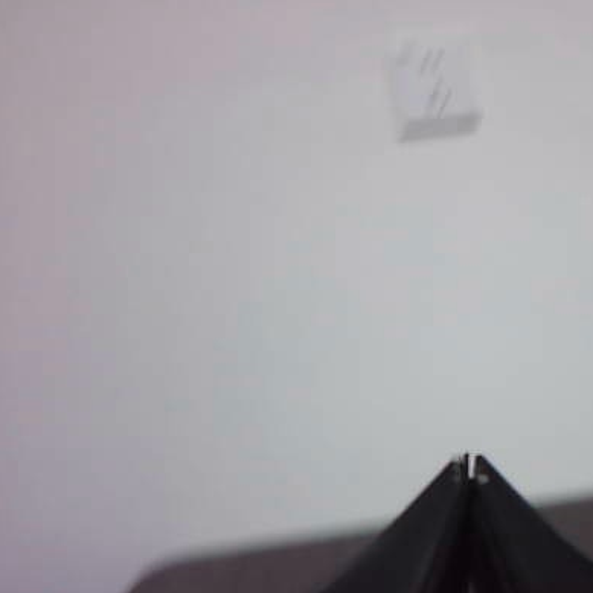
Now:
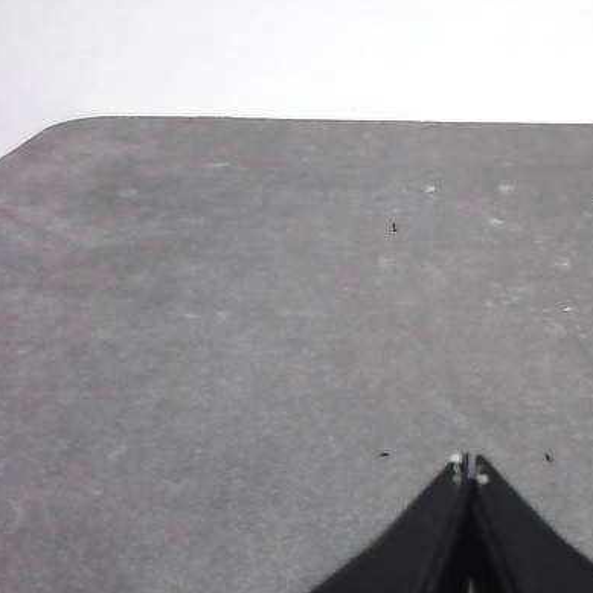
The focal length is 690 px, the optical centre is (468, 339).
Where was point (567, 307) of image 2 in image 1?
out of view
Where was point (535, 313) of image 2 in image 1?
out of view
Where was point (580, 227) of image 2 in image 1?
out of view
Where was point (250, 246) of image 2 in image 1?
out of view
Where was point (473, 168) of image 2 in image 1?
hidden
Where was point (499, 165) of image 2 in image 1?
hidden
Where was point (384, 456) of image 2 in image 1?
out of view
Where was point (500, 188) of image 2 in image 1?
out of view
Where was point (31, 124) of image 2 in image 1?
[113, 586]
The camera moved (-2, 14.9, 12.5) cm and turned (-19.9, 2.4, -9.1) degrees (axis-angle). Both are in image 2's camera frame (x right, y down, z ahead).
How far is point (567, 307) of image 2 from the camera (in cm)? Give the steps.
In image 1: out of view, so can't triangulate
Depth by eye ≈ 42.8 cm
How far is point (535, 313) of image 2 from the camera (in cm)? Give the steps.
In image 1: out of view, so can't triangulate
Depth by eye ≈ 41.9 cm
